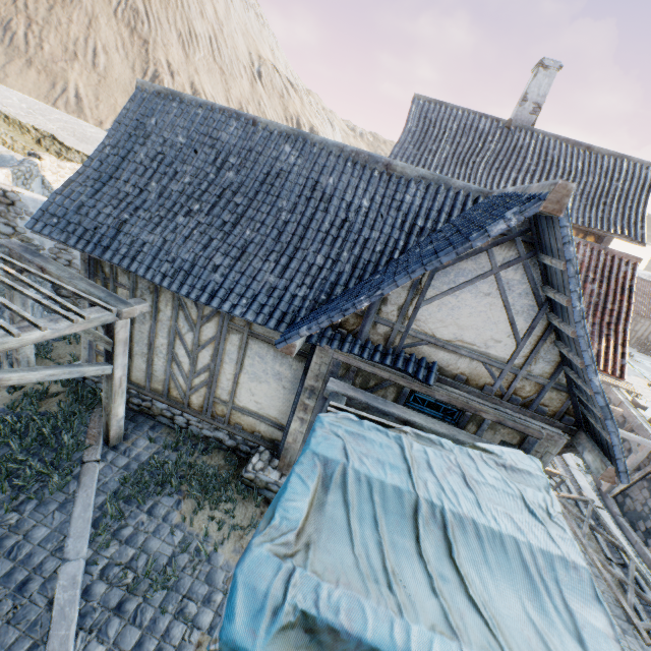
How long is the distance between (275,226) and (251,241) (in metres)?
0.52

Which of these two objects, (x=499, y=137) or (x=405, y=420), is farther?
(x=499, y=137)

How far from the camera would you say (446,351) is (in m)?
5.13

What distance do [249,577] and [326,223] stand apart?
5279 millimetres

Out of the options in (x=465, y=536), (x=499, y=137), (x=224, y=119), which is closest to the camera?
(x=465, y=536)

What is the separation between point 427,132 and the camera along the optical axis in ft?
44.5

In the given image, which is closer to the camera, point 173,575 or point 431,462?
point 431,462

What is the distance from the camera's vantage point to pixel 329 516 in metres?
3.11

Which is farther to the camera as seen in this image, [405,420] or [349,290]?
[349,290]

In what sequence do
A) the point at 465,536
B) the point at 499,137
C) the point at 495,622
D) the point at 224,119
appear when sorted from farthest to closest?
the point at 499,137 > the point at 224,119 > the point at 465,536 > the point at 495,622

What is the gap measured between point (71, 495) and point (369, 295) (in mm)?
5872

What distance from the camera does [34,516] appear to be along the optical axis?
4.98 metres

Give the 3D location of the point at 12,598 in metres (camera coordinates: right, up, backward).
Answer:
(-3.98, -3.47, -4.14)

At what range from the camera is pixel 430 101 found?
14.1 metres

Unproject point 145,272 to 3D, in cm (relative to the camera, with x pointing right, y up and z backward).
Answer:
(-313, 93, -567)

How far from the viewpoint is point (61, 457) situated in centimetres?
591

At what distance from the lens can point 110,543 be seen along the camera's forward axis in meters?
4.96

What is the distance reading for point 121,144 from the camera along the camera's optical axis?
21.4ft

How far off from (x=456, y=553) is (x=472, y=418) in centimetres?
239

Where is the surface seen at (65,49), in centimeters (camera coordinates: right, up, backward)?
(-3319, 3526, -4156)

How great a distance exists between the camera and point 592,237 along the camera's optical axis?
41.7 ft

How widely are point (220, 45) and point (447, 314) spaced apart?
251 feet

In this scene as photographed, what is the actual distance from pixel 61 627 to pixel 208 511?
218cm
